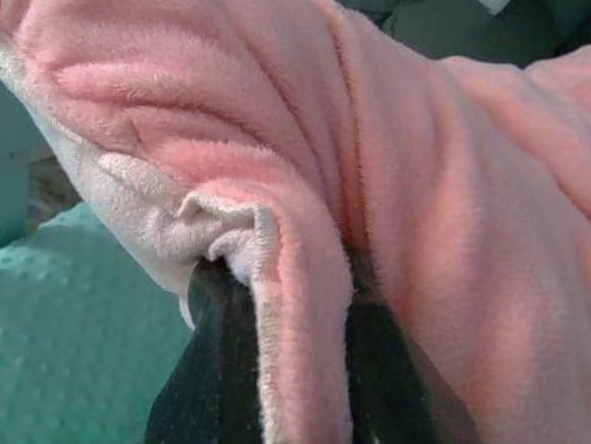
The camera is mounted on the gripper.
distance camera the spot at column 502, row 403 8.4 centimetres
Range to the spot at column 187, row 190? 8.1 centimetres
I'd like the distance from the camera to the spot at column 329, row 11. 11.6 centimetres
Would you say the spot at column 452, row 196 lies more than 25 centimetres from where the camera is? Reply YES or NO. NO
